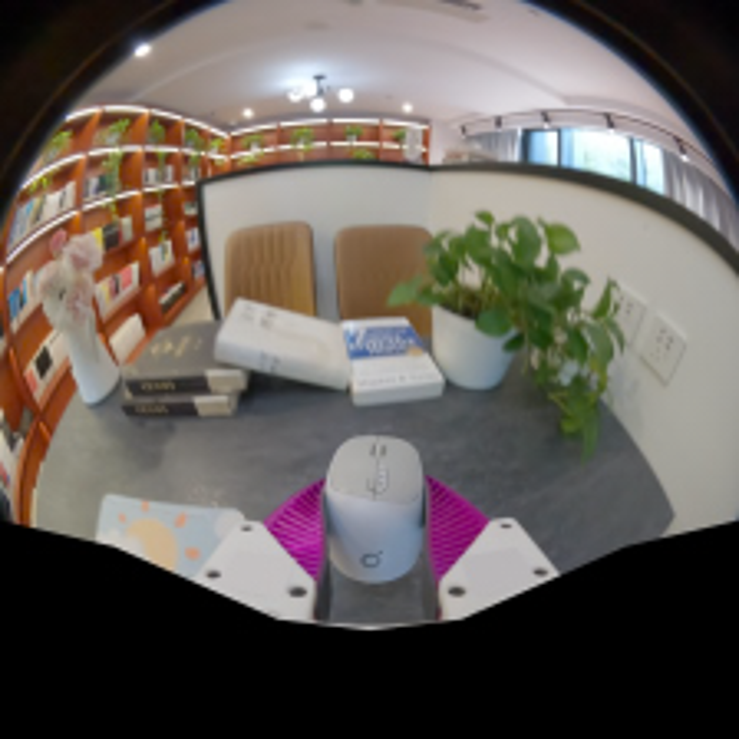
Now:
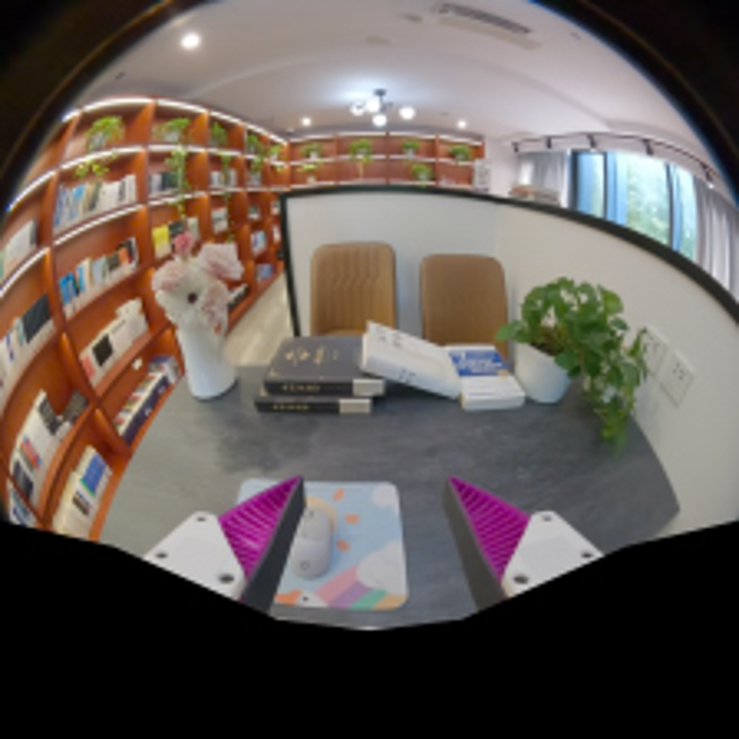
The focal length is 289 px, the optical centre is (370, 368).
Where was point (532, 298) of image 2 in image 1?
[439, 243]
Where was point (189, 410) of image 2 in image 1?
[78, 418]
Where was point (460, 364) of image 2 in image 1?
[356, 344]
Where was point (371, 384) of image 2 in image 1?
[228, 376]
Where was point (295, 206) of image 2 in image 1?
[212, 192]
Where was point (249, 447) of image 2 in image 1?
[112, 457]
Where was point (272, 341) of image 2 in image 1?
hidden
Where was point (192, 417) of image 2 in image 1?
[79, 425]
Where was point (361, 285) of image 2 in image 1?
[277, 269]
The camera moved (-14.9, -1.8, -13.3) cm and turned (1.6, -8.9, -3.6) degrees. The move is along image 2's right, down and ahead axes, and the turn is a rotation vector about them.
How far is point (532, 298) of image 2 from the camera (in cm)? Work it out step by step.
Same point in image 1: (439, 243)
Lens distortion: too large to triangulate
Depth ≈ 46.8 cm
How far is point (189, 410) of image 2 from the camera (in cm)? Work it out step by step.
Same point in image 1: (78, 418)
Lens distortion: too large to triangulate
Depth ≈ 56.1 cm
